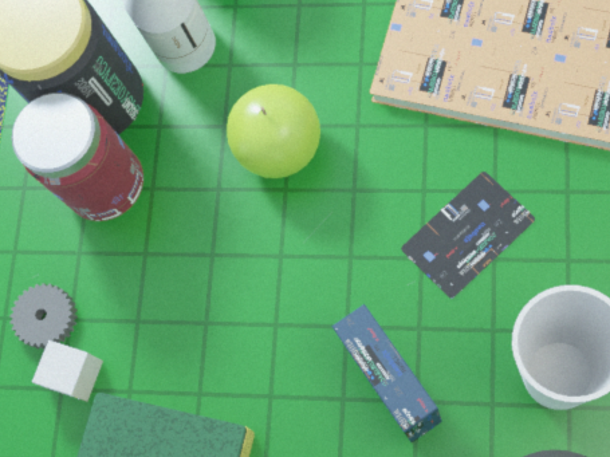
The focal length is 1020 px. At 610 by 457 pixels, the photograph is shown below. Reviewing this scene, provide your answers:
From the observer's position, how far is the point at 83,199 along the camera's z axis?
2.417 feet

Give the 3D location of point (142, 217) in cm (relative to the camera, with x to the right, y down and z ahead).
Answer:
(-12.3, -0.8, 78.5)

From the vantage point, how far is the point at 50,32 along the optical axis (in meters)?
0.701

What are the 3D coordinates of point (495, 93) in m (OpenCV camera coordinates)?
(0.140, -0.100, 0.752)

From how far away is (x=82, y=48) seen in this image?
70.5cm

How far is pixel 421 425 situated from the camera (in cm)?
65.5

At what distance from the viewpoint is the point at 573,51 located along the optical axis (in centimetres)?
75.2

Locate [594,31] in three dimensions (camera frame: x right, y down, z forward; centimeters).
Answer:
(21.5, -14.6, 75.4)

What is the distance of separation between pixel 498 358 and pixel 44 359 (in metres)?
0.319

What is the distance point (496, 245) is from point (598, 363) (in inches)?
4.53

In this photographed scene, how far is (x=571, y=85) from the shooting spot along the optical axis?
2.440 ft

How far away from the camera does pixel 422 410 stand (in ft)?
2.085

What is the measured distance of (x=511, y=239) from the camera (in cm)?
73.1

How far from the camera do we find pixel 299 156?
2.407 ft
